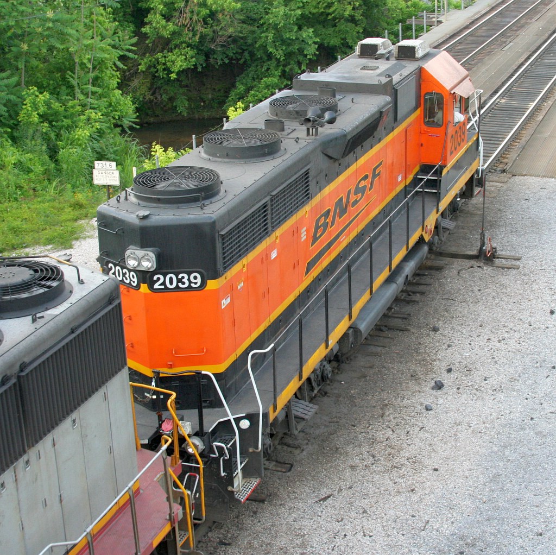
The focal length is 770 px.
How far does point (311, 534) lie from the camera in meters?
7.12

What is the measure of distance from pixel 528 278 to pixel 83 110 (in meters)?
13.7

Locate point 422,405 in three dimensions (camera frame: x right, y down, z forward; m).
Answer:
(1.70, 1.51, 9.11)

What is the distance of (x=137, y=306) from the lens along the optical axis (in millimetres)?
6891

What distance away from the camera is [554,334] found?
10461 mm

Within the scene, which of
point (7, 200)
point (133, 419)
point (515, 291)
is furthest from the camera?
point (7, 200)

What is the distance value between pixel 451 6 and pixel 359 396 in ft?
102

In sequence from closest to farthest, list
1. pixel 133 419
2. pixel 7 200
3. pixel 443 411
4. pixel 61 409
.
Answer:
pixel 61 409 < pixel 133 419 < pixel 443 411 < pixel 7 200

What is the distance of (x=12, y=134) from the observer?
2005 cm

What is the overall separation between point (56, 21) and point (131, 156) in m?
3.94

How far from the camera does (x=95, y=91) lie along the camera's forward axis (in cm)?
2166

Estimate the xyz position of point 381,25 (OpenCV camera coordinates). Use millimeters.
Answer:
(4563, -11045, 33938)

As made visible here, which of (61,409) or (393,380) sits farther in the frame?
(393,380)

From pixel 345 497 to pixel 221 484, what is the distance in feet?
4.56

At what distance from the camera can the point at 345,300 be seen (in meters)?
9.29

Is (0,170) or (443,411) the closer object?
(443,411)

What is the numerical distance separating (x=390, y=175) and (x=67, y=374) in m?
7.24

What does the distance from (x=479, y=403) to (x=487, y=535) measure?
7.44ft

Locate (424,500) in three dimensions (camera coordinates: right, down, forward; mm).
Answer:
(1428, 2166, 7516)

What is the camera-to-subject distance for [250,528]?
23.6 ft

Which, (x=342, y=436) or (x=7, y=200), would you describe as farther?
(x=7, y=200)

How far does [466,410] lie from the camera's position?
897 centimetres

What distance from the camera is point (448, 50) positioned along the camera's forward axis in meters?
26.6
